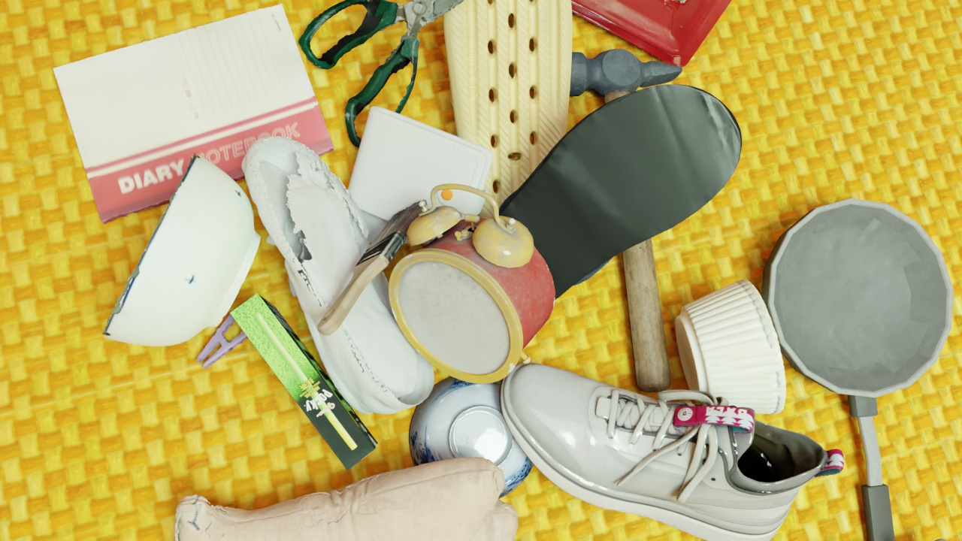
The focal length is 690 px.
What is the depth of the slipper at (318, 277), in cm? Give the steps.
Edge pixels: (272, 137), (398, 411)
Real span across the line of sight ≈ 24.7 cm
Span in the image = √((398 - 272)² + (411 - 137)²) = 302 px
Depth = focal length × real span / span in the image = 690 × 24.7 / 302 = 56.4 cm
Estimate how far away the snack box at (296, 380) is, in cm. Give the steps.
Edge pixels: (245, 301), (364, 458)
Real span across the line of sight ≈ 15.8 cm
Span in the image = √((364 - 245)² + (458 - 301)²) = 197 px
Depth = focal length × real span / span in the image = 690 × 15.8 / 197 = 55.3 cm
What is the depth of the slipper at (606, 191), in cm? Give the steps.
Edge pixels: (531, 232), (729, 110)
Real span across the line of sight ≈ 19.4 cm
Span in the image = √((729 - 531)² + (232 - 110)²) = 233 px
Depth = focal length × real span / span in the image = 690 × 19.4 / 233 = 57.5 cm
